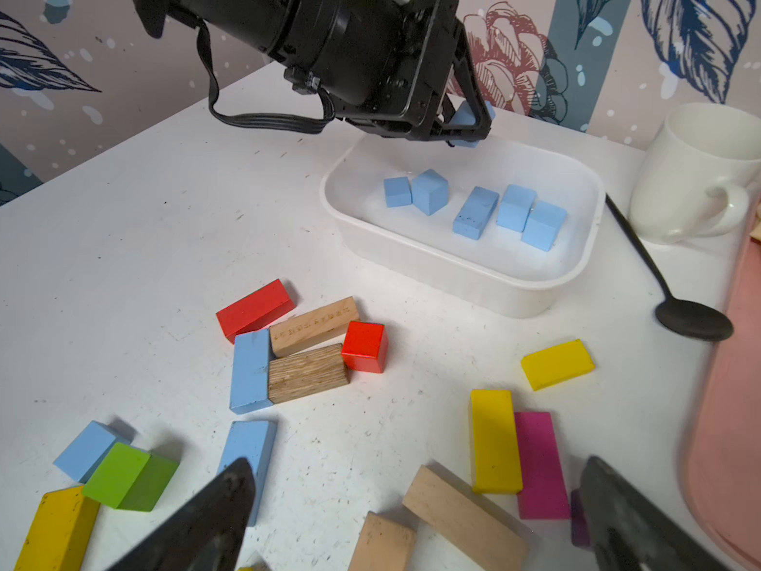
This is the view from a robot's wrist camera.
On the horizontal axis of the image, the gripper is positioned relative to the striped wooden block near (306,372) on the right.
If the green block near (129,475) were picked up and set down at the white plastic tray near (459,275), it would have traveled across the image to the right.
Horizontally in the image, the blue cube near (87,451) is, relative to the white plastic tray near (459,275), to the left.
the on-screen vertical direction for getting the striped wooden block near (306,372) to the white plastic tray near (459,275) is up
